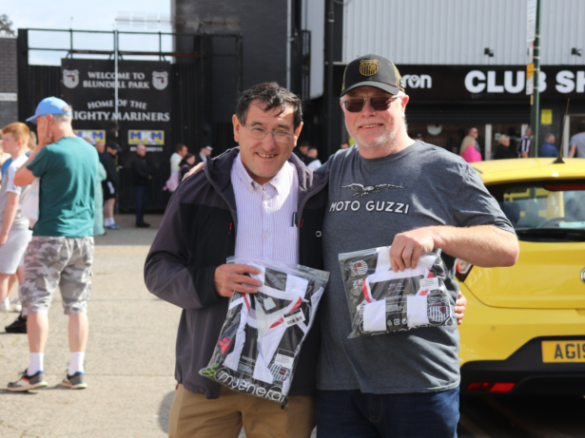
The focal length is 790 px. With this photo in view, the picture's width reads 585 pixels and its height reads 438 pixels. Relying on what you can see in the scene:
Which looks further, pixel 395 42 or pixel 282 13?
pixel 282 13

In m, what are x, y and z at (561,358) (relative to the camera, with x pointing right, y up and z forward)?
(1.40, -0.73, 4.10)

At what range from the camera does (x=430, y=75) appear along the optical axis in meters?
18.8

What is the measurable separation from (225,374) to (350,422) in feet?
1.44

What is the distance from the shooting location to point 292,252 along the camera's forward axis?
8.83 ft

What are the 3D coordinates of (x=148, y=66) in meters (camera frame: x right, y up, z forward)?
(-3.68, 3.92, 20.38)

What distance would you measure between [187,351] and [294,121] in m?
0.89

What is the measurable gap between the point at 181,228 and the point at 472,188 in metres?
0.98

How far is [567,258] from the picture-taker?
4.20 m

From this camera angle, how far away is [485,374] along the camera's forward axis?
164 inches

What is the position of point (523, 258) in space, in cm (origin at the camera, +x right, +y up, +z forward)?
(124, -21, 423)

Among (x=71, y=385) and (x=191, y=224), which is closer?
(x=191, y=224)

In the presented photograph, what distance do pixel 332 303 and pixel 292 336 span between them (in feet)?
0.58

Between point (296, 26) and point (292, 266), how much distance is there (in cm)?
2107

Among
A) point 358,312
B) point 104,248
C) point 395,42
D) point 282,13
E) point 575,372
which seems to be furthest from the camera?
point 282,13

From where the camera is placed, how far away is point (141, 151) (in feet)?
61.4

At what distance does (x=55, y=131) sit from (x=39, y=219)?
2.05 ft

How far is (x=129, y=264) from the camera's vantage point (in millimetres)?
11628

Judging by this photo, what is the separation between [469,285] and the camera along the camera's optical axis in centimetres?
429

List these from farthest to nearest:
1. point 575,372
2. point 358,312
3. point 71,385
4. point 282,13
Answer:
point 282,13, point 71,385, point 575,372, point 358,312

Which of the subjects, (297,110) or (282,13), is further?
(282,13)

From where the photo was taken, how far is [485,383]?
13.7 feet

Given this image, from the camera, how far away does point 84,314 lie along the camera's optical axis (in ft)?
18.5
